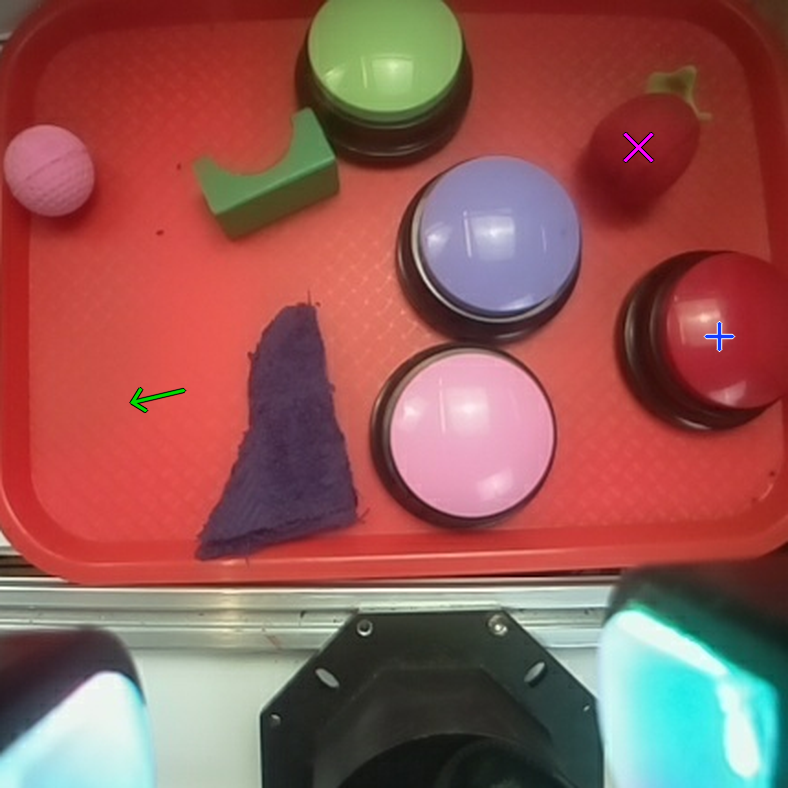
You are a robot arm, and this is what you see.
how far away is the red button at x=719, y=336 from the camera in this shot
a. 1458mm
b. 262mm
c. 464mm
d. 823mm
b
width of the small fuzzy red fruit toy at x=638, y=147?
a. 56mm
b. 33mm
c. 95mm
a
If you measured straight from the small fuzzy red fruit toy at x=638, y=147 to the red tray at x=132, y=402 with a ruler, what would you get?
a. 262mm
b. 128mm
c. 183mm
a
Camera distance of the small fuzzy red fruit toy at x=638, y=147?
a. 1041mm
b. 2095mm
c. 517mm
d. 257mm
d
